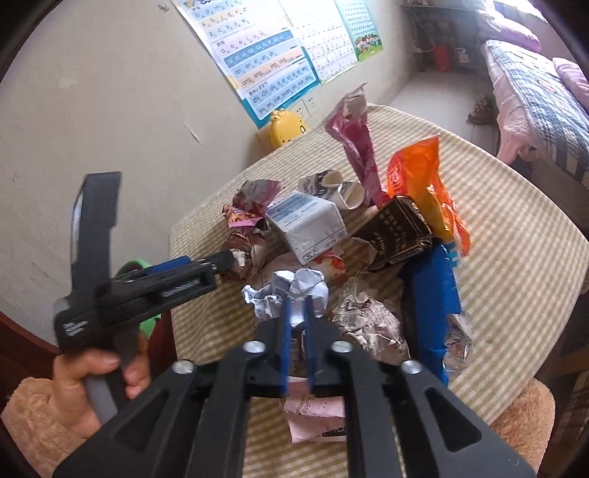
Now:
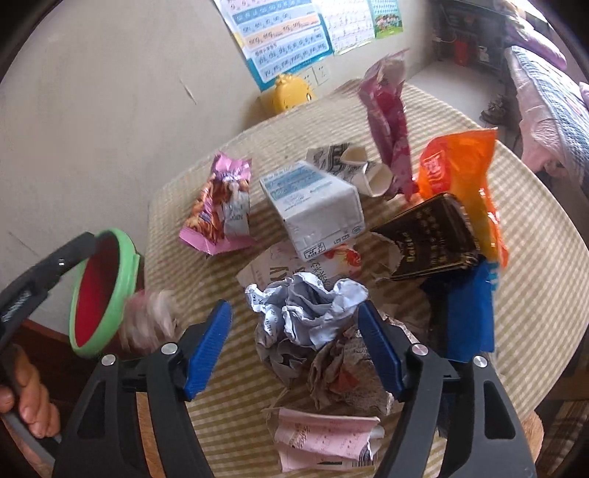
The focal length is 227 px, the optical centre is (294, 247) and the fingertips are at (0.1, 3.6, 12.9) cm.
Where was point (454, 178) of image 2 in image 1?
[409, 183]
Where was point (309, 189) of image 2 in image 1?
[301, 210]
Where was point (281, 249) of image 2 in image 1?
[285, 258]
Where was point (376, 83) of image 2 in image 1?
[343, 118]
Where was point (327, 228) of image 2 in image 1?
[317, 236]
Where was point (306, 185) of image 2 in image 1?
[299, 207]
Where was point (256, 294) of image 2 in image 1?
[251, 292]
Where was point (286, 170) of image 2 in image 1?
[283, 199]
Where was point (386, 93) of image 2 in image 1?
[352, 124]
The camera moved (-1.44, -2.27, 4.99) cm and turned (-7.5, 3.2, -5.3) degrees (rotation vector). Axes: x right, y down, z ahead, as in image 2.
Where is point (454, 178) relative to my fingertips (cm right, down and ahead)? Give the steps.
Match in image 1: (409, 183)
Lens distortion: too large to triangulate
Depth ≈ 12.5 cm
Right of the camera ≈ 11.2 cm
Down from the camera ≈ -4.9 cm
Offset = (right, down, depth) - fingertips = (11.2, -4.9, 12.5) - (0.1, 3.6, 12.9) = (11.1, -8.5, -0.4) cm
Would closing now pinch that exact spot? no
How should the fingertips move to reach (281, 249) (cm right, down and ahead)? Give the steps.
Match in image 1: (285, 258)
Lens distortion: small
Corrected for the turn = (285, 258) rotated by (7.5, -3.2, 5.3) degrees = (273, 227)
Parallax in y = 227 - 249 = -22 px
Pixels from centre = 227 - 247 = -20 px
Depth = (focal length · move down - pixels from centre · move ahead) / parallax = (227 · (-2.27) - (-20) · 4.99) / (-22) = (-515.29 - (-99.8)) / (-22) = -415.49 / (-22) = 18.9 cm
Right of the camera = (x - centre x) · depth / focal length = (281 - 294) · 18.9 / 227 = -1.1 cm
Down from the camera = (y - centre y) · depth / focal length = (249 - 247) · 18.9 / 227 = 0.2 cm
Offset = (right, down, depth) - fingertips = (-1.1, 0.2, 18.9) - (0.1, 3.6, 12.9) = (-1.2, -3.4, 6.0) cm
Would closing now pinch that exact spot? no
